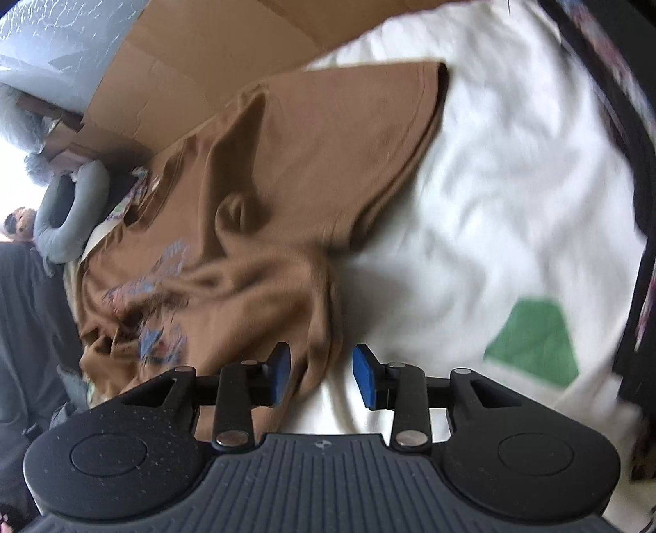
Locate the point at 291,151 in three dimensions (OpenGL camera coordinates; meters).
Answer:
(-0.027, 0.105, -0.251)

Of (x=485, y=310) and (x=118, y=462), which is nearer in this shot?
(x=118, y=462)

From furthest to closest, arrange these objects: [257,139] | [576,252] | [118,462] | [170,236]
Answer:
[170,236] > [257,139] > [576,252] > [118,462]

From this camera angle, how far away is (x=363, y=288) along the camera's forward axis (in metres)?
0.181

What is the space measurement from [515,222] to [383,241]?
0.255 feet

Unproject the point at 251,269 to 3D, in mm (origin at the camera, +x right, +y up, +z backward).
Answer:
(-44, 3, -185)

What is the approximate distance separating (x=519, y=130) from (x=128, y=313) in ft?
1.448

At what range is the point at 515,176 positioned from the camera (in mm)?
133

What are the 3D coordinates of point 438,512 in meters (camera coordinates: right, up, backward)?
(0.020, -0.041, -0.037)

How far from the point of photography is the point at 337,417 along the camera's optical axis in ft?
0.558

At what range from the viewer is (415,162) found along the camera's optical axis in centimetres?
17.4

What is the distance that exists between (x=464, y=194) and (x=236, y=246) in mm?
165

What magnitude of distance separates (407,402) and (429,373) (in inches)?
3.21

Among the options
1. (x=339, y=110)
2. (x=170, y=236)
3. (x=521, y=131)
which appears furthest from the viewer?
(x=170, y=236)

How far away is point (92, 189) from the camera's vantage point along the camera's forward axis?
0.534m

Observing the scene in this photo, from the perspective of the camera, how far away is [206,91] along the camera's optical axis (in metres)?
0.407

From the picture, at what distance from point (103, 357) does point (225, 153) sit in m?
0.361

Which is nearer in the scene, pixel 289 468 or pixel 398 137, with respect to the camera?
pixel 289 468

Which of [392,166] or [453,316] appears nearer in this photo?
[453,316]

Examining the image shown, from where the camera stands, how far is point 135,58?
0.317 m

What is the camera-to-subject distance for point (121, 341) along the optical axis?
1.129ft

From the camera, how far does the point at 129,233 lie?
0.477 m

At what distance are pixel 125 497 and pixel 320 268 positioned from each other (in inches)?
5.64
